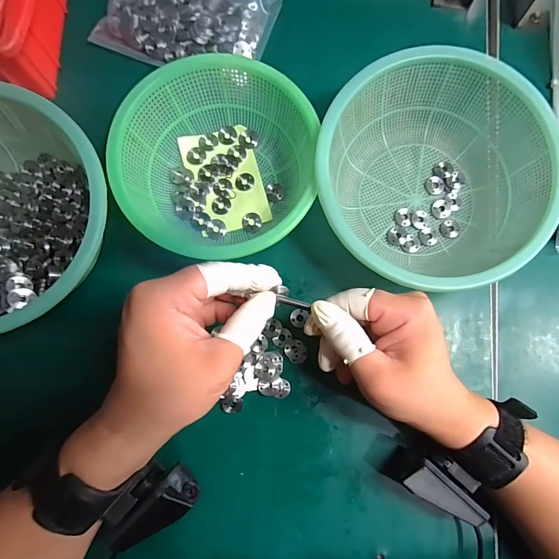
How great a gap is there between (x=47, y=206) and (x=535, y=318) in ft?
1.468

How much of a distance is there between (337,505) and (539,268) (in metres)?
0.279

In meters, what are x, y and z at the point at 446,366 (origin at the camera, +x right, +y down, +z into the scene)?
(0.115, 0.061, 0.221)

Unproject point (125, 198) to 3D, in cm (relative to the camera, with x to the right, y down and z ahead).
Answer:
(-11.7, -5.9, 28.3)

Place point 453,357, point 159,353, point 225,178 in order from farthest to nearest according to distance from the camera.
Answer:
point 225,178 → point 453,357 → point 159,353

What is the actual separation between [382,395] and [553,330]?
20.6 cm

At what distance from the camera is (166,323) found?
7.76 inches

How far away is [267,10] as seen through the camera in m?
0.359

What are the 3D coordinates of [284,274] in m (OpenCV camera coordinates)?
(0.006, -0.001, 0.310)

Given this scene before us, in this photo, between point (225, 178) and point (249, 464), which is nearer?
point (249, 464)

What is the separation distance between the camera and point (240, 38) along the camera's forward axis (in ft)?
1.174

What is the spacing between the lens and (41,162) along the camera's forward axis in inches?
13.25

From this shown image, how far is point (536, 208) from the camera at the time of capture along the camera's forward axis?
0.265 meters

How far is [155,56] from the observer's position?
36.5 centimetres

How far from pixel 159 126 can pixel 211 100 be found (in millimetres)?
50

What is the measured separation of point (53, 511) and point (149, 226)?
0.199m

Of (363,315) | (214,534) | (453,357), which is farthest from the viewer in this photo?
(453,357)

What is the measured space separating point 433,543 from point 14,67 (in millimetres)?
521

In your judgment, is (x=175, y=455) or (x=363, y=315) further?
(x=175, y=455)

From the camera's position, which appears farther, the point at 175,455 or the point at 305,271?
the point at 305,271

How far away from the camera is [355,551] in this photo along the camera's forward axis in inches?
9.94

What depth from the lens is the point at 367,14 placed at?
387mm

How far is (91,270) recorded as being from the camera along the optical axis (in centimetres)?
31.2
